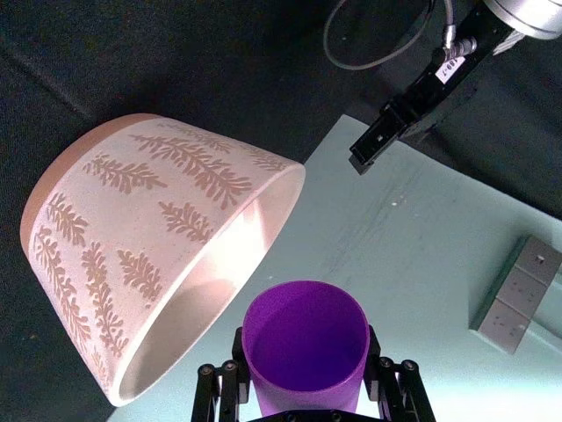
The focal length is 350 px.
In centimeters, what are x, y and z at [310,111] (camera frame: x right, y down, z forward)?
(3.6, -11.9, 41.2)

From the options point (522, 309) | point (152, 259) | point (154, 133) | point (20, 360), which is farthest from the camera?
point (522, 309)

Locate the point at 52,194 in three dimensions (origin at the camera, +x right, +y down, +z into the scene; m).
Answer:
(-0.086, -0.006, 0.129)

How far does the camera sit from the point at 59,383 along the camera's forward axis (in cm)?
27.1

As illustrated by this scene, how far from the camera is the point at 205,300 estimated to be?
220 millimetres

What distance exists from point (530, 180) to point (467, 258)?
219 mm

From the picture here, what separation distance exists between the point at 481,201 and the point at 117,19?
0.916m

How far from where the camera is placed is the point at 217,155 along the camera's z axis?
133 mm

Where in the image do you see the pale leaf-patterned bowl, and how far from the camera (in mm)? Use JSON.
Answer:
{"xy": [149, 231], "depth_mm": 112}

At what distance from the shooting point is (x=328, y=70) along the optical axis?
37.6 cm

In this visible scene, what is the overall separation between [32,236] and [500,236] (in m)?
0.935

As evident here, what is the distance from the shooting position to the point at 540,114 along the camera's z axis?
68.2 cm

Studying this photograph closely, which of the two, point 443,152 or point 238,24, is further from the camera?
point 443,152

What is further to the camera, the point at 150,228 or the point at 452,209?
the point at 452,209

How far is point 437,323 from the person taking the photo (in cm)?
78.0

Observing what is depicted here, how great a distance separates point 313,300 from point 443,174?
2.674ft

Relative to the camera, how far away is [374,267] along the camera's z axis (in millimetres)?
811

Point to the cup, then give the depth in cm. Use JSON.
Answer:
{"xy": [306, 345], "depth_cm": 16.7}

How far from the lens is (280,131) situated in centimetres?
36.5
